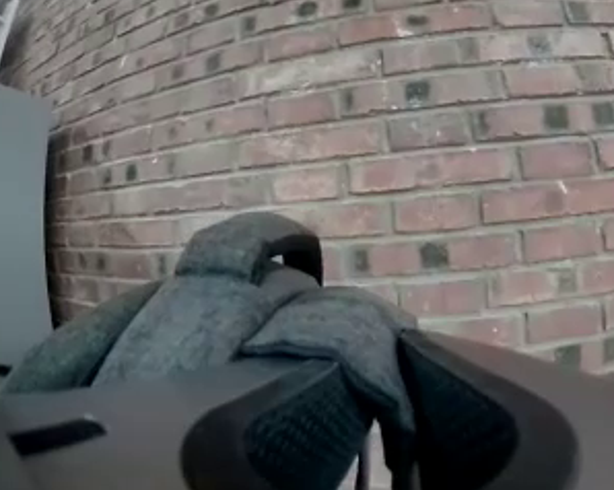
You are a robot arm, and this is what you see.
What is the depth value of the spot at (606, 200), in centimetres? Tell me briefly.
Maybe 29.9 cm.
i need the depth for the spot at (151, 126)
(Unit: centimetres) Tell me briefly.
57.0 cm from the camera.
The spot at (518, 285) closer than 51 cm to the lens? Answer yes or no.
yes
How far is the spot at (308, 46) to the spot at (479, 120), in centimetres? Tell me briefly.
Around 29.6 cm.
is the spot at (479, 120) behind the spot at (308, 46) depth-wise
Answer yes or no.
no
